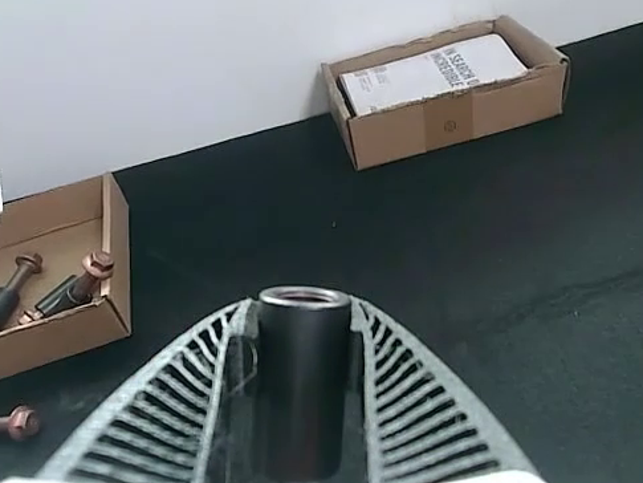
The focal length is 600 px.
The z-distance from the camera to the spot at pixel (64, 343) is 388 mm.
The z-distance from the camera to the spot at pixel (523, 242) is 400 mm.
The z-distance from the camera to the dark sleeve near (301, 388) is 121 mm.
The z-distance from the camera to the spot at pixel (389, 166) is 490 mm.
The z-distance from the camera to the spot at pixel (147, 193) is 528 mm.
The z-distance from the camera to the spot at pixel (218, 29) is 507 mm.
